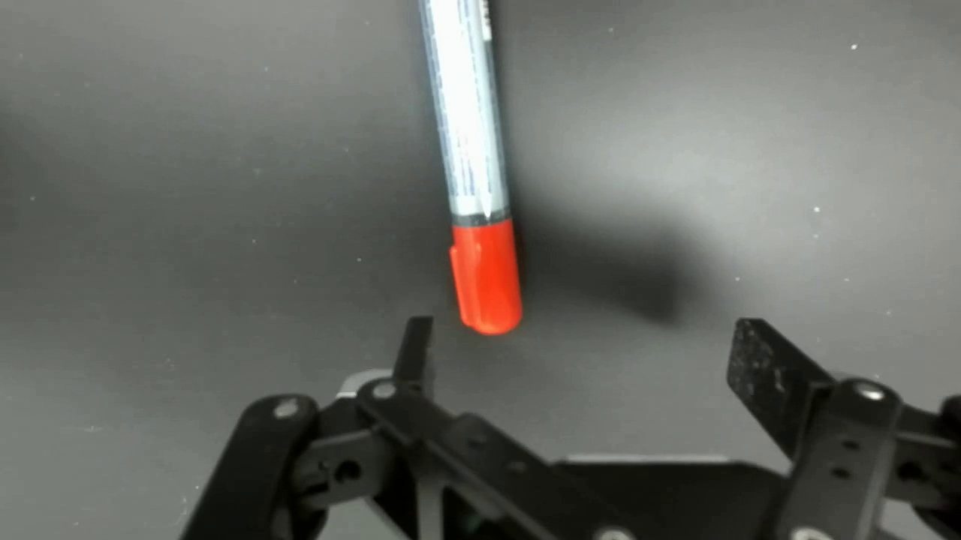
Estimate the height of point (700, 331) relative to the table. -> approx. 0 millimeters
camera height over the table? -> approx. 172 millimeters
